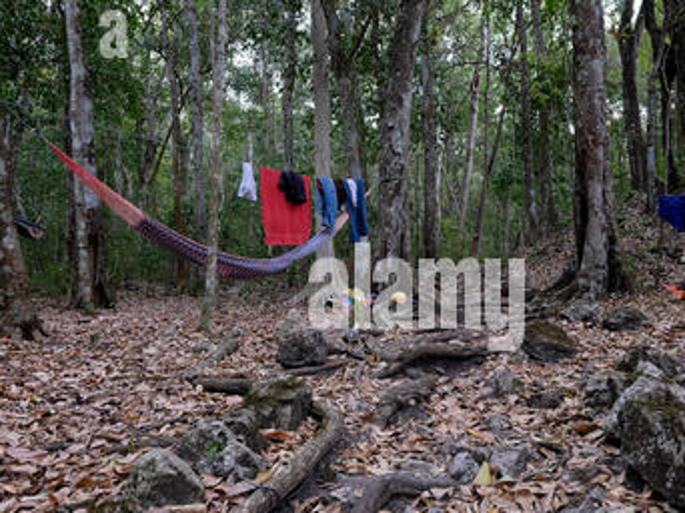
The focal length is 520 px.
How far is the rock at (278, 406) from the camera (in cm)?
265.1
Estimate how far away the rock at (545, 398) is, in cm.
284.9
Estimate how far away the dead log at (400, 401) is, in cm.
301.6
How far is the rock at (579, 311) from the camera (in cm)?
461.7
